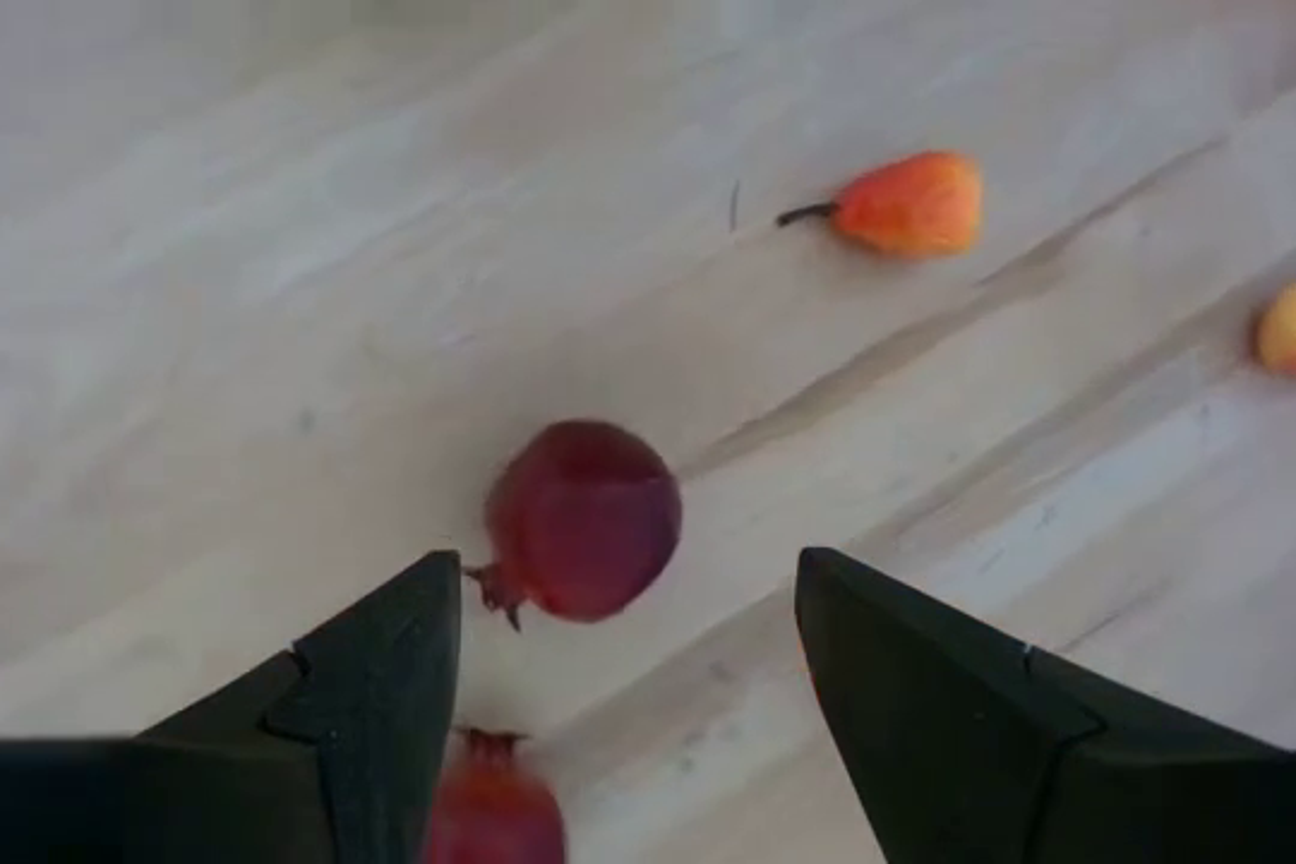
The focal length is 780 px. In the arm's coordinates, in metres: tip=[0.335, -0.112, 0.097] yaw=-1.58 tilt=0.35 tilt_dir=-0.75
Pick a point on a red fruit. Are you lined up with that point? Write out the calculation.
Red fruit: at (586, 493)
Where the gripper would land: (523, 494)
Gap right in the image ≈ 0.014 m
Gap up in the image ≈ 0.000 m
Image right, in the arm's axes = (cos(yaw), sin(yaw)) = (cos(-1.58), sin(-1.58)) = (-0.009, -1.000)
Image up, in the arm's axes = (-sin(yaw), cos(yaw)) = (1.000, -0.009)
Move = gap right × image right + gap up × image up = 0.014 × (-0.009, -1.000) + 0.000 × (1.000, -0.009) = (0.000, -0.014) m
New position = tip + move = (0.335, -0.112) + (0.000, -0.014) = (0.335, -0.126) m
Length of the move = √(0.000² + (-0.014)²) = 0.014 m
Lined up (within 0.02 m)? 0.014 < 0.02, so yes
